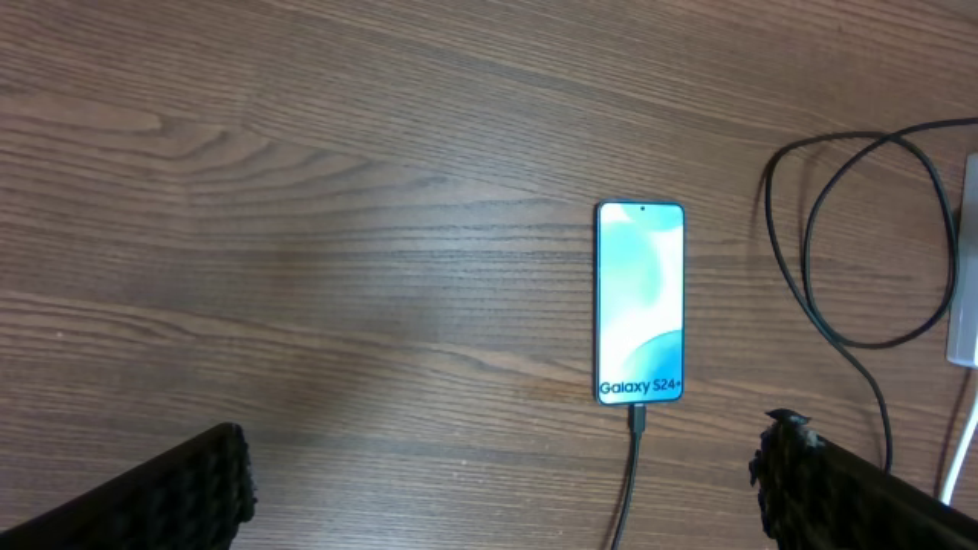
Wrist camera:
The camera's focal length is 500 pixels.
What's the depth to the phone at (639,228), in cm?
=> about 38.7 cm
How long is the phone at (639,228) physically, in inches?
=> about 6.2 in
